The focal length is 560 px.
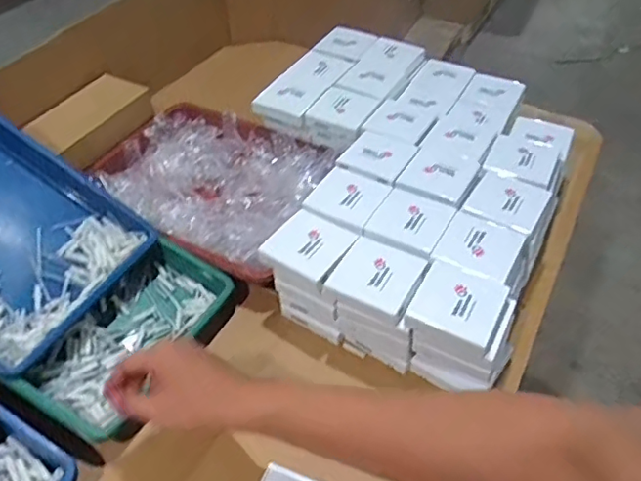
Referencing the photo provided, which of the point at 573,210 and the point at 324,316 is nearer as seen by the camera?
the point at 324,316

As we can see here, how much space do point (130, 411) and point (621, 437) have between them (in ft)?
1.309

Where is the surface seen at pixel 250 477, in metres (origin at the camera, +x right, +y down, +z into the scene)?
(-0.069, 0.234, 0.554)

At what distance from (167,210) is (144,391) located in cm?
32.9

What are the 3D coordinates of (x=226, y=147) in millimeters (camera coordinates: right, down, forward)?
(-150, -149, 895)

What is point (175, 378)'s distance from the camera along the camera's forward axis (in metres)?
0.500

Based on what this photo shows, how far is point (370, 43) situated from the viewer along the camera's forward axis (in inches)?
36.45

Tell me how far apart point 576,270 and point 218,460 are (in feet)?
4.361

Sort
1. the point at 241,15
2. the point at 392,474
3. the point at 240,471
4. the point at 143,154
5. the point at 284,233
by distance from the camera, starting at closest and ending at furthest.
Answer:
1. the point at 392,474
2. the point at 240,471
3. the point at 284,233
4. the point at 143,154
5. the point at 241,15

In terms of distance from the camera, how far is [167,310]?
0.687m

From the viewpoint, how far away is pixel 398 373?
0.632 metres

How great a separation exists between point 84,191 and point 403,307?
0.432 metres

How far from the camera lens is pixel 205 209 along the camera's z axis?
0.815m

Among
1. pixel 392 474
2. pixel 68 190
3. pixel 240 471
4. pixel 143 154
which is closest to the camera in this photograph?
pixel 392 474

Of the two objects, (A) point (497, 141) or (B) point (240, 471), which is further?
(A) point (497, 141)

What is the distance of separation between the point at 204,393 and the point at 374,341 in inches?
8.45

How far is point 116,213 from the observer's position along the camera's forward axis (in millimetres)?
714

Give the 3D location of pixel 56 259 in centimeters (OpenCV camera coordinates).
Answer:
(-31.5, 2.3, 67.1)

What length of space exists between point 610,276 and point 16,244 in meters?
1.477

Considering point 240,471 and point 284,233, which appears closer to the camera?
point 240,471

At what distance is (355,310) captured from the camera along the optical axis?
60.4cm

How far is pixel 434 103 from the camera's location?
0.843 metres

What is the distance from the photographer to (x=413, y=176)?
714 millimetres
